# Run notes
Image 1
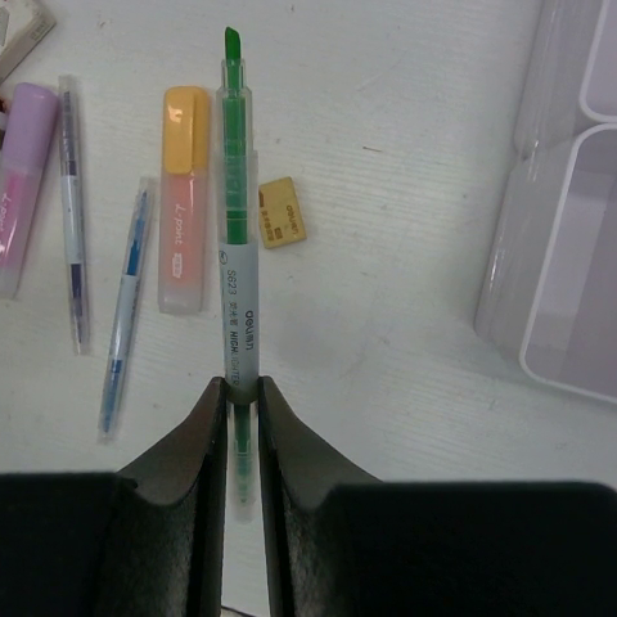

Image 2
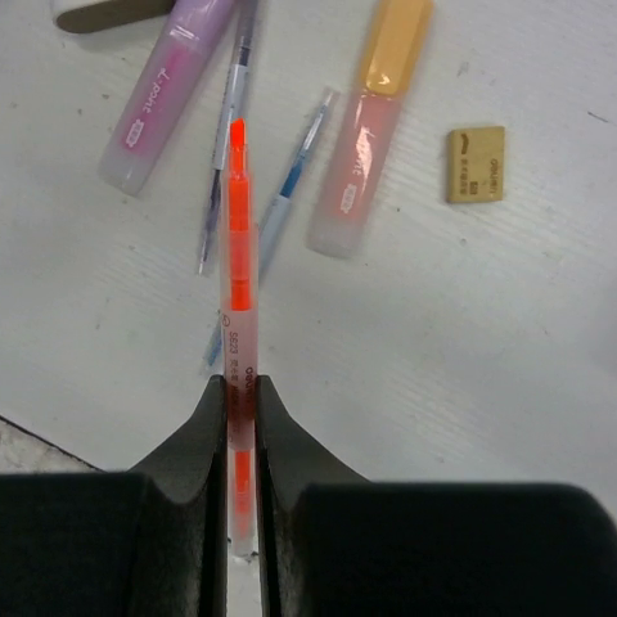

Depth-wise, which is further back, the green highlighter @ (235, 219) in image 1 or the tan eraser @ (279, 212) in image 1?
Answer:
The tan eraser.
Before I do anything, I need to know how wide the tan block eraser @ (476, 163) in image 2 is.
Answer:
0.024 m.
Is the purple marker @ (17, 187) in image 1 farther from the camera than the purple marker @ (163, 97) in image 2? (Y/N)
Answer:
Y.
